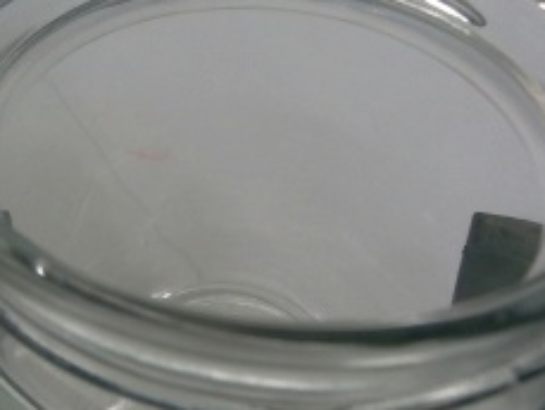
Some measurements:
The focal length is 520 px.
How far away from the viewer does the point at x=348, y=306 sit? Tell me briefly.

Roughly 204 millimetres.

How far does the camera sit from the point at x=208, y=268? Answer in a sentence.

Its depth is about 199 millimetres.

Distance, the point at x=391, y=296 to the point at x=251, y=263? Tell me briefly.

Roughly 56 millimetres in a straight line.

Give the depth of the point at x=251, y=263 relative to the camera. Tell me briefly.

Maybe 205 millimetres.

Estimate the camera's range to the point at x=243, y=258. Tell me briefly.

Somewhere near 205 millimetres.

